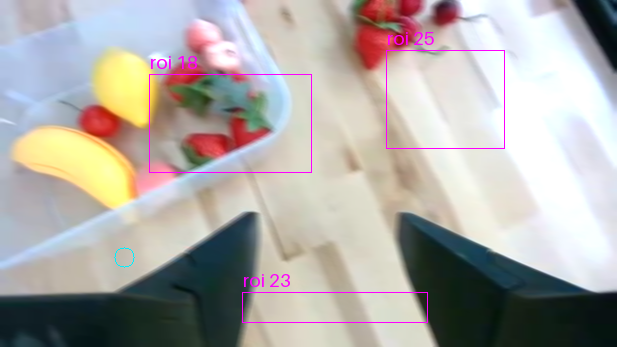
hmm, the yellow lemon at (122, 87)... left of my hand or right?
left

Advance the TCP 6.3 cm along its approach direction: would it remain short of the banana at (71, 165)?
yep

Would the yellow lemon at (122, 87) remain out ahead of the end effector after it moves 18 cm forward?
nope

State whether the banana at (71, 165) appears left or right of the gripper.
left

